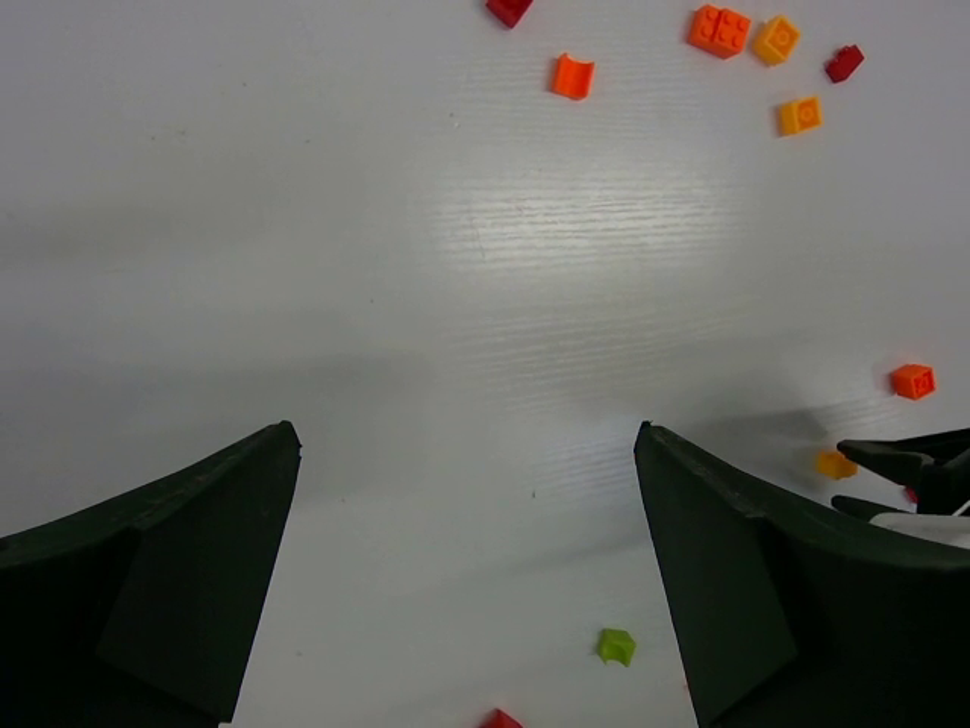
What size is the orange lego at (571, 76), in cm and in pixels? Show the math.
True span ≈ 2.0 cm
Edge pixels: (552, 71), (591, 83)
Apparent span = √((591 − 552)² + (83 − 71)²) = 41 px
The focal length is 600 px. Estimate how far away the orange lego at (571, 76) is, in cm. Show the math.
Distance from the camera = focal length × true span / apparent span = 600 × 2.0 / 41 = 29.3 cm
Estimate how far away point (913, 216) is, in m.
0.34
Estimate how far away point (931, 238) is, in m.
0.35
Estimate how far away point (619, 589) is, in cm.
34.5
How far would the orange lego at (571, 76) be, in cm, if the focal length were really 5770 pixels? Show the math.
Distance from the camera = focal length × true span / apparent span = 5770 × 2.0 / 41 = 281.5 cm
